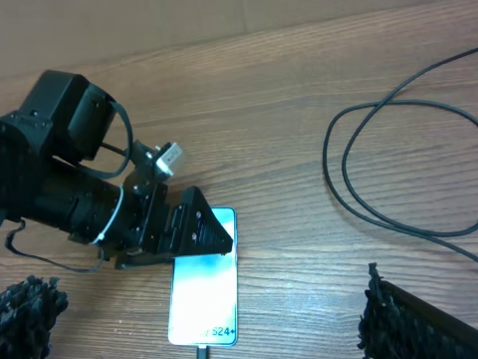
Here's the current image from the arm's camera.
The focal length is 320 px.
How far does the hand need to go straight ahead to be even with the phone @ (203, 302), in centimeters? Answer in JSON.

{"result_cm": 20.9}

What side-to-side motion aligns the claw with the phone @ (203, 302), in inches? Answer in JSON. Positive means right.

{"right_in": -0.5}

